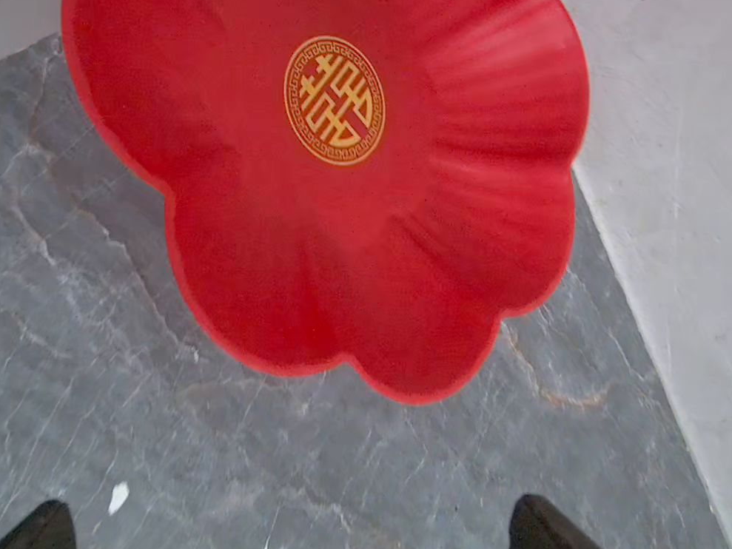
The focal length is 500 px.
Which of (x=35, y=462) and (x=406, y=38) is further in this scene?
(x=406, y=38)

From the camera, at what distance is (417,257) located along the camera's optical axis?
0.25 metres

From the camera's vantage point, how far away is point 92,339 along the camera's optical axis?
176mm

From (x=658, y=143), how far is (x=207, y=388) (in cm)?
31.3

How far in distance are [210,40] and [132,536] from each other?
18.8 centimetres

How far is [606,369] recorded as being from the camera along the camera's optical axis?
38.2cm

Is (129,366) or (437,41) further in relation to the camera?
(437,41)

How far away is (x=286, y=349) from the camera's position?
17.3cm

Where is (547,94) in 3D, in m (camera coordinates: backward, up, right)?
(-0.267, 0.087, 0.090)

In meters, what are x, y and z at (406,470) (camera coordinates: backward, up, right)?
(-0.268, -0.095, 0.019)

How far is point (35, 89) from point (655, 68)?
333 millimetres

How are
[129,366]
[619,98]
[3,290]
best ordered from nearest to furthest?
[3,290] → [129,366] → [619,98]

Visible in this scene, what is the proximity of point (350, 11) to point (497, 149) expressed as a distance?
0.325 feet

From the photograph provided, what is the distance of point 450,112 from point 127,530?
9.20 inches

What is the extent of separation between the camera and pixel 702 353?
0.42 meters

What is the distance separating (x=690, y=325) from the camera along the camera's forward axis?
1.350 ft

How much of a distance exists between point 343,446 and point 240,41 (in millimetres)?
182

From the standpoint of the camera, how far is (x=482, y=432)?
30.4cm

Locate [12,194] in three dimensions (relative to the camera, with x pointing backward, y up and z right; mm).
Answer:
(-160, 27, -127)

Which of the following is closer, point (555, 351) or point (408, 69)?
point (408, 69)

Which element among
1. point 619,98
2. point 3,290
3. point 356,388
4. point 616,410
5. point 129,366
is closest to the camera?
point 3,290

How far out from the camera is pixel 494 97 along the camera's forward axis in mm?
266

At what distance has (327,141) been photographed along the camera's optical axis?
0.24 m
